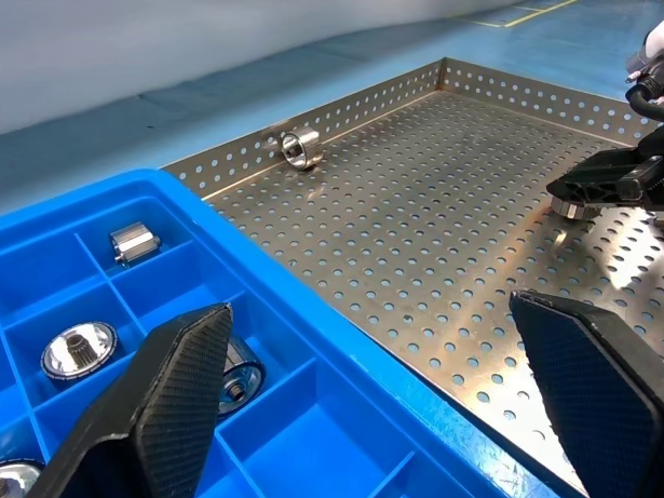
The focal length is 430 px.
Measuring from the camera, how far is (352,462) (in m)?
0.19

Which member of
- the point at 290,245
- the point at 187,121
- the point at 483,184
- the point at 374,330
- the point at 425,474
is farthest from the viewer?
the point at 187,121

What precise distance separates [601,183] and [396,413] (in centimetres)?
25.1

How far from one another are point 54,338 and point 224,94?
407 mm

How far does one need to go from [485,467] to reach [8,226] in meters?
0.26

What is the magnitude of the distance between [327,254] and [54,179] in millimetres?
271

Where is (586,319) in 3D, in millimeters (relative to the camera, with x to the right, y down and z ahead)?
(46, 13, 76)

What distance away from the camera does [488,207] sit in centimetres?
34.7

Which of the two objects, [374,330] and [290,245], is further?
[290,245]

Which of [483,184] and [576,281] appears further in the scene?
[483,184]

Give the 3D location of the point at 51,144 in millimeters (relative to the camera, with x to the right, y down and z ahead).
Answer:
(-290, -108, 434)

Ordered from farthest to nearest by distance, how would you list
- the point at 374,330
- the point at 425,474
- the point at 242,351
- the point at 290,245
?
the point at 290,245
the point at 374,330
the point at 242,351
the point at 425,474

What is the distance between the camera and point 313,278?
0.28 meters

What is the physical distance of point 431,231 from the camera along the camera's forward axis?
1.060ft

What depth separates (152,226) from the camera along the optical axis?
0.29m

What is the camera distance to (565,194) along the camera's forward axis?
13.29 inches

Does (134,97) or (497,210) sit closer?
(497,210)

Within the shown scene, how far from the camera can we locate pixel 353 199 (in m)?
0.36

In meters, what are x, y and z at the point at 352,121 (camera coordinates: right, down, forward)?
(0.022, -0.136, 0.457)

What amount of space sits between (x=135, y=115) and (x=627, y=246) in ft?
1.65

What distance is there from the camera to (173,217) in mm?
264

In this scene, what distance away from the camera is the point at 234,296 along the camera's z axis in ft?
0.72

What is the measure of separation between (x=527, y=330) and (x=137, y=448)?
8.2 cm
